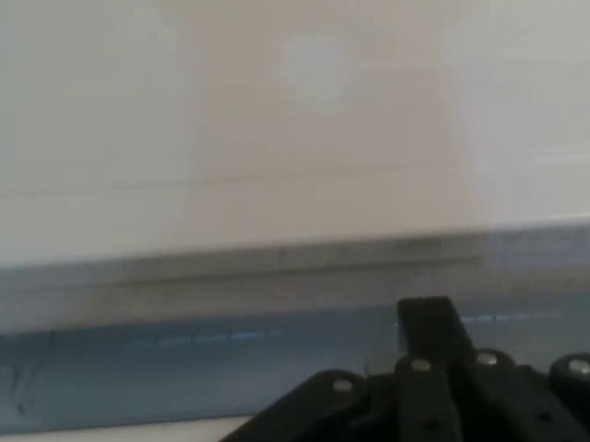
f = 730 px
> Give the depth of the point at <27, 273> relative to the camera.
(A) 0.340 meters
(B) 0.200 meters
(B) 0.200 meters
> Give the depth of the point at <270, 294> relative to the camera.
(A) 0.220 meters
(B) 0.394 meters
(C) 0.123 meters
(A) 0.220 meters
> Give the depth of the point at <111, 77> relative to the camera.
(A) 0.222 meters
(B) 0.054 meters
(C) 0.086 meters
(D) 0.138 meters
(A) 0.222 meters
